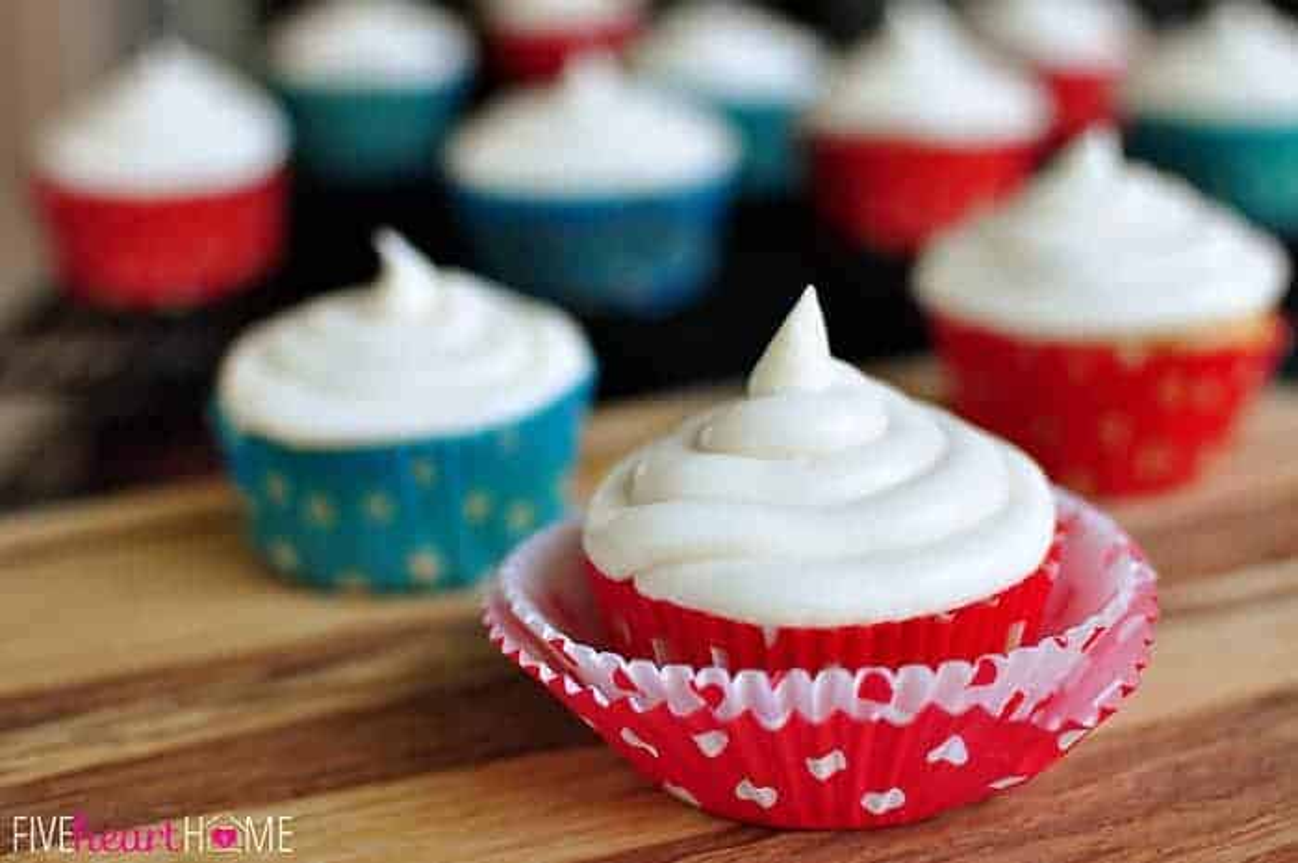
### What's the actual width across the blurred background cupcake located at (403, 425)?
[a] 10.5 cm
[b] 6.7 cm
[b] 6.7 cm

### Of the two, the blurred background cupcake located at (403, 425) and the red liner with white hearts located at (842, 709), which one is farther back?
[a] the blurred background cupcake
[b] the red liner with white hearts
[a] the blurred background cupcake

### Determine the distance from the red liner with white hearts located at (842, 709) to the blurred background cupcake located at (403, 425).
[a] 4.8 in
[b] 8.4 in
[a] 4.8 in

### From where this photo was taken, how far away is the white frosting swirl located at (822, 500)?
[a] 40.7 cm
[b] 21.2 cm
[a] 40.7 cm

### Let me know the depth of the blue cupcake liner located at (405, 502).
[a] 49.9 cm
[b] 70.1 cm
[a] 49.9 cm

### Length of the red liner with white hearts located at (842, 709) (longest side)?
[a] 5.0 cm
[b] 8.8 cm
[b] 8.8 cm

